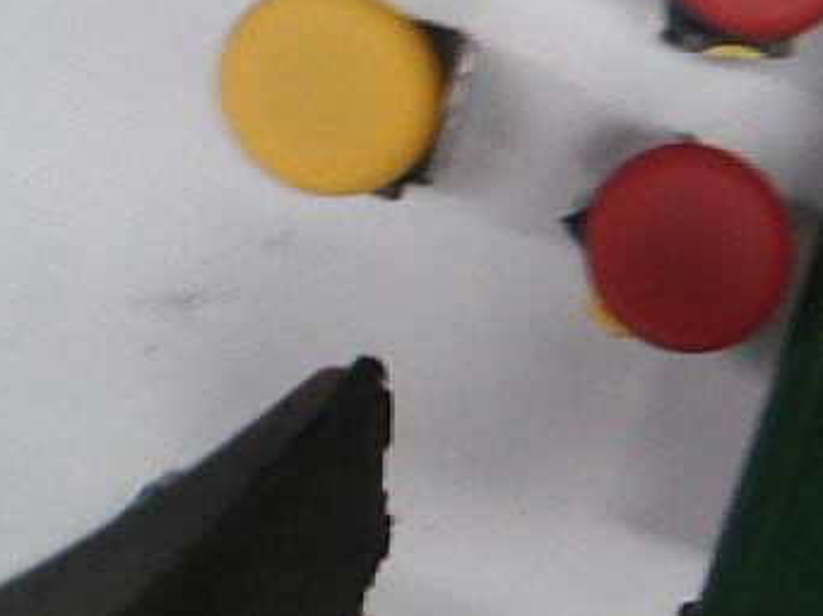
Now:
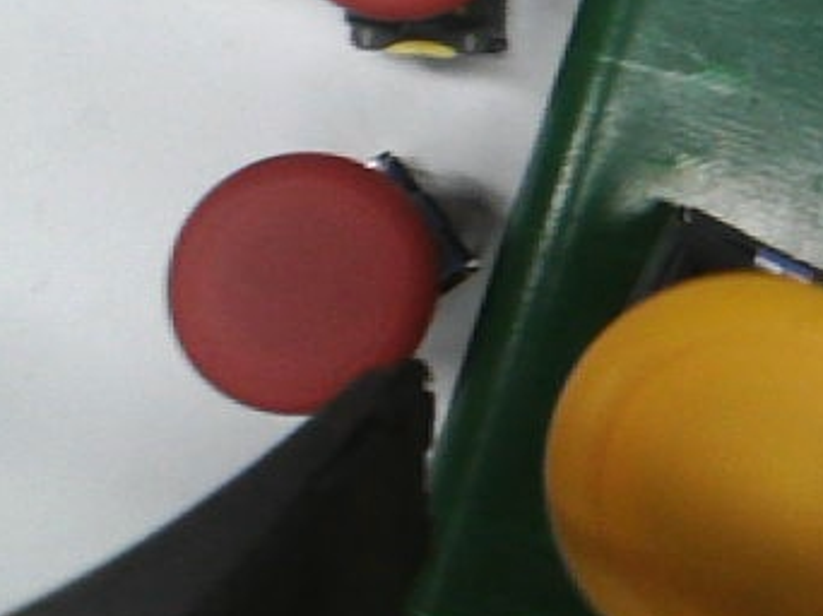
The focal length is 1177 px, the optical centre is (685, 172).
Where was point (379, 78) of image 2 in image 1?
[666, 66]
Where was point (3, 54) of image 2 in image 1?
hidden
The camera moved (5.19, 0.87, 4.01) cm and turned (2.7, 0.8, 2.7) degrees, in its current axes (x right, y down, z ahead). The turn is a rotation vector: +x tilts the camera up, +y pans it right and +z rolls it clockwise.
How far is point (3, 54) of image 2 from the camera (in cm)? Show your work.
Same point in image 1: hidden, so can't triangulate
Depth ≈ 24.1 cm
